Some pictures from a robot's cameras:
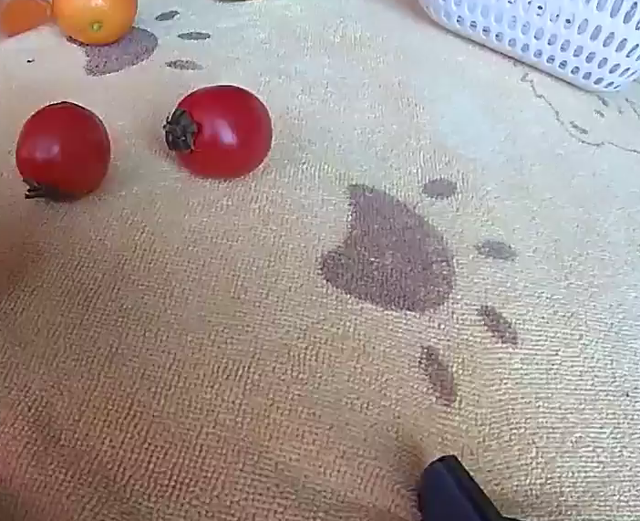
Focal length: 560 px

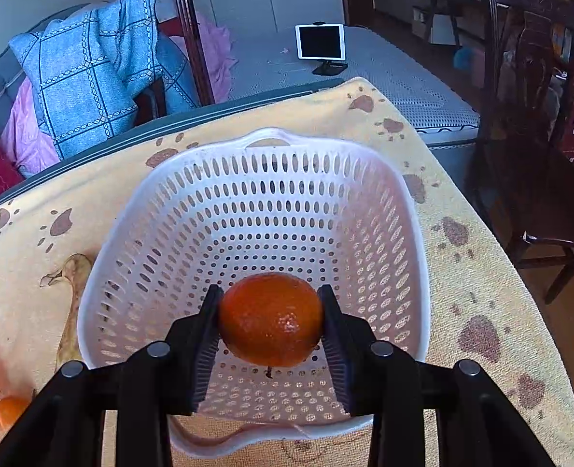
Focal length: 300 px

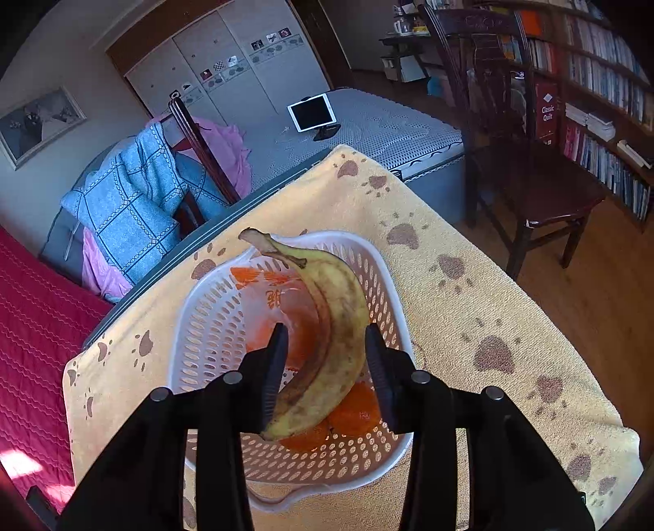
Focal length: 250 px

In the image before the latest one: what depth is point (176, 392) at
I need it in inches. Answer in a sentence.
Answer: Relative to the camera, point (176, 392) sits at a depth of 2.5 inches.
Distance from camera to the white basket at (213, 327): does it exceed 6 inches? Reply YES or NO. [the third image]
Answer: YES
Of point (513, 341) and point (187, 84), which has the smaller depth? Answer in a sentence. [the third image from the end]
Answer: Comparing point (513, 341) and point (187, 84), the smaller distance from the camera belongs to point (513, 341).
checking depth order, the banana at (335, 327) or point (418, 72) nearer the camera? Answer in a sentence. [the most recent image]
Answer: Between the banana at (335, 327) and point (418, 72), the one more in the foreground is the banana at (335, 327).
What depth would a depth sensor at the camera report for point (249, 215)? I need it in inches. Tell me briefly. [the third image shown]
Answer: Point (249, 215) lies at roughly 13.2 inches from the camera.
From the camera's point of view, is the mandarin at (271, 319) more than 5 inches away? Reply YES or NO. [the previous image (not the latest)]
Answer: NO
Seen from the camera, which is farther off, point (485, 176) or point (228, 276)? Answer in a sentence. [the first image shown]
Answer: Of point (485, 176) and point (228, 276), the camera is farther from point (485, 176).
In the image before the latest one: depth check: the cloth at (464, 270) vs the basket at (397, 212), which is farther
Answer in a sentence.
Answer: Ranking the cloth at (464, 270) and the basket at (397, 212) by depth, the farther comes out as the cloth.
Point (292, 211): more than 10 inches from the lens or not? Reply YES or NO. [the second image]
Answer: NO
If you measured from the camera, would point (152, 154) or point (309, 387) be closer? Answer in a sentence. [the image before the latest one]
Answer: Between point (309, 387) and point (152, 154), the nearer to the camera turns out to be point (309, 387).
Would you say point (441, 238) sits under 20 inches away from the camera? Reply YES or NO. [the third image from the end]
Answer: YES
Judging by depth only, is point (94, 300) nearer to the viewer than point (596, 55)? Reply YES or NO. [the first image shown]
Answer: YES
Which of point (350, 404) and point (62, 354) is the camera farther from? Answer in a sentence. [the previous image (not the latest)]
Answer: Comparing point (62, 354) and point (350, 404), the more distant object is point (62, 354).
